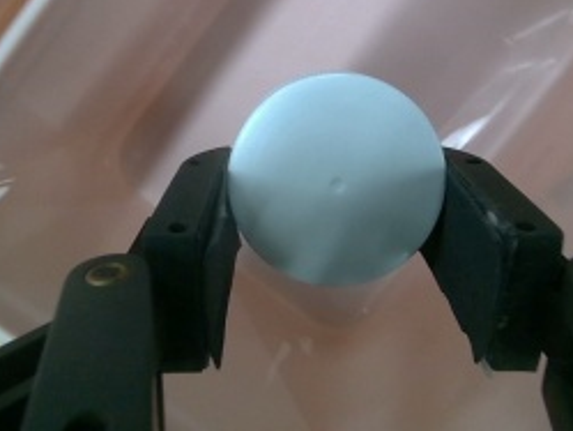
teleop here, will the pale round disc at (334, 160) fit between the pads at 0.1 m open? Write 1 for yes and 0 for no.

1

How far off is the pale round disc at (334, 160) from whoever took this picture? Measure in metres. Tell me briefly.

It's about 0.090 m away.

